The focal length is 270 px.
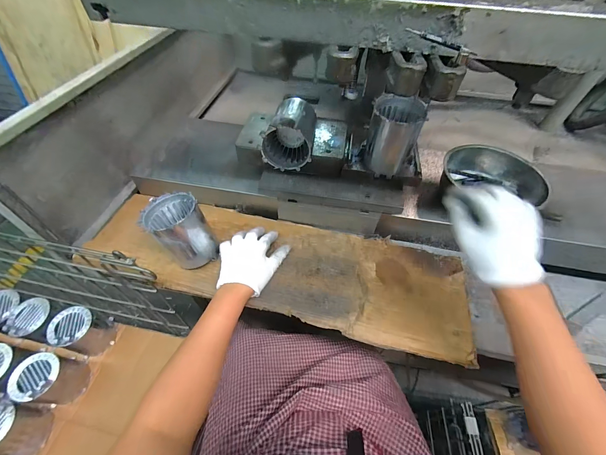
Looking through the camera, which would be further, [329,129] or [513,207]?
[329,129]

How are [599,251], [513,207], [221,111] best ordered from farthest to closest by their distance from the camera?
[221,111] → [599,251] → [513,207]

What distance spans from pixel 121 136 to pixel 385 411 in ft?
2.636

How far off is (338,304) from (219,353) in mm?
208

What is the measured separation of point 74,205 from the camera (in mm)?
573

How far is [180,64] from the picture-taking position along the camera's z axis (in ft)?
2.389

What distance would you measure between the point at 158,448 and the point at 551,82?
54.8 cm

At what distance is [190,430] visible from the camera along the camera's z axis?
32.0 cm

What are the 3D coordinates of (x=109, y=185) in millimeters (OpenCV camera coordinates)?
(-457, -99, 640)

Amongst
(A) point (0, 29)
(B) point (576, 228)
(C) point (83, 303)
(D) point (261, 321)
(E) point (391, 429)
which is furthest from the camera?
(A) point (0, 29)

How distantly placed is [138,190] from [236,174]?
25.9 centimetres

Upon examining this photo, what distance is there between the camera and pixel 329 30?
267mm

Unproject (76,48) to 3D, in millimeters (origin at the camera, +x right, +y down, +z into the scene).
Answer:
(-1028, -808, 1229)

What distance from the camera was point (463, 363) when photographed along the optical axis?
16.58 inches

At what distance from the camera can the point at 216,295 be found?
44.5 cm

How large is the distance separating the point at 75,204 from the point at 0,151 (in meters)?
0.182

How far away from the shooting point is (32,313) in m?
0.627

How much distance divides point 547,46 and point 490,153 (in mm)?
358

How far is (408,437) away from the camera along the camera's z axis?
0.463 m

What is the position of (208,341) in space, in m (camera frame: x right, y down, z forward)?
(-0.134, 0.161, 0.384)

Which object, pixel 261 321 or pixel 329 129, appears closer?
pixel 329 129

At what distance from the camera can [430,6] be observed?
24.1 centimetres

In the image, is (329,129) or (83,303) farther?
(83,303)
